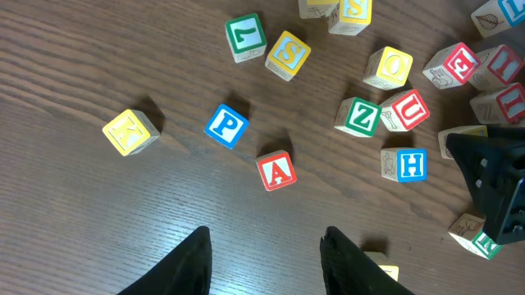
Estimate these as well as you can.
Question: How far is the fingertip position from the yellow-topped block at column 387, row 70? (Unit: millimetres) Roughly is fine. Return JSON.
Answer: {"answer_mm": 218}

